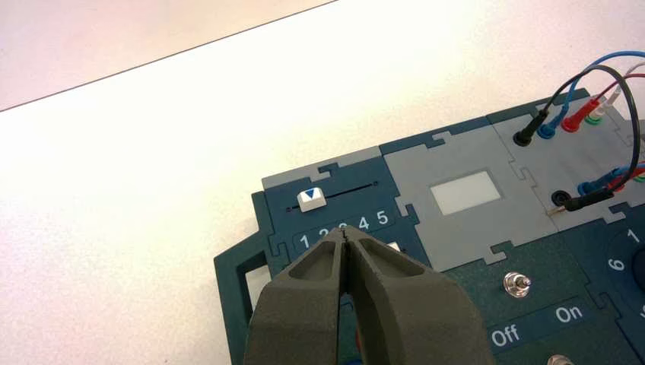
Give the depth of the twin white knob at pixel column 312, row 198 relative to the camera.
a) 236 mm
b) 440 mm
a) 236 mm
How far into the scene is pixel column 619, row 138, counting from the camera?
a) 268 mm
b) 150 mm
a) 268 mm
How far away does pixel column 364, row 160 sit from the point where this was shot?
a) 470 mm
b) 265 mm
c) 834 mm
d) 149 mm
b) 265 mm
